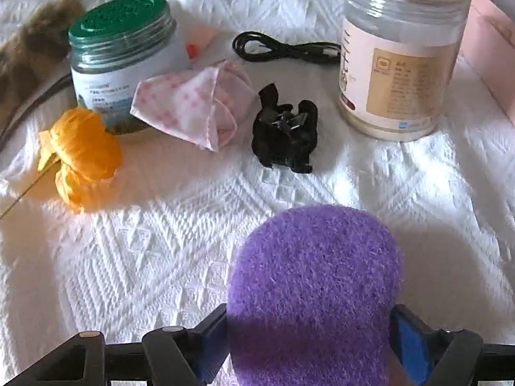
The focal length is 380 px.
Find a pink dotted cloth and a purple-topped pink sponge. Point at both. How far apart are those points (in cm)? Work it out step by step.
Pink dotted cloth: pixel (198, 108), depth ~ 18.8 cm
Purple-topped pink sponge: pixel (315, 286), depth ~ 12.8 cm
Difference in the image plane ~ 10.2 cm
Depth difference = 18.8 - 12.8 = 6.0 cm
Straight-line distance = sqrt(difference in the image plane**2 + depth difference**2) = sqrt(10.2**2 + 6.0**2) = 11.8 cm
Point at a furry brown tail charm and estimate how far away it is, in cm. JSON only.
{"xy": [12, 73], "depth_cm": 17.3}
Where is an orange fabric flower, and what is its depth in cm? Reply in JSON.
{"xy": [81, 154], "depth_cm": 17.0}
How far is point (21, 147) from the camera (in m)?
0.192
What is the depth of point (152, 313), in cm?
15.0
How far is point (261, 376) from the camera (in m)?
0.117
